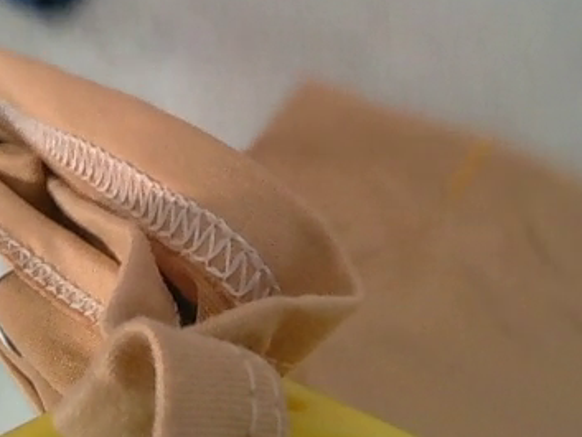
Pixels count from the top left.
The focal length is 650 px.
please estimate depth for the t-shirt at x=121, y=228 0.105 metres
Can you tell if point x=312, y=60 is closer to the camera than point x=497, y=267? no
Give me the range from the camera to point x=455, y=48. 0.310 metres
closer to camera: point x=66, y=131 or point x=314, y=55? point x=66, y=131
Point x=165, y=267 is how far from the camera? 0.102 metres
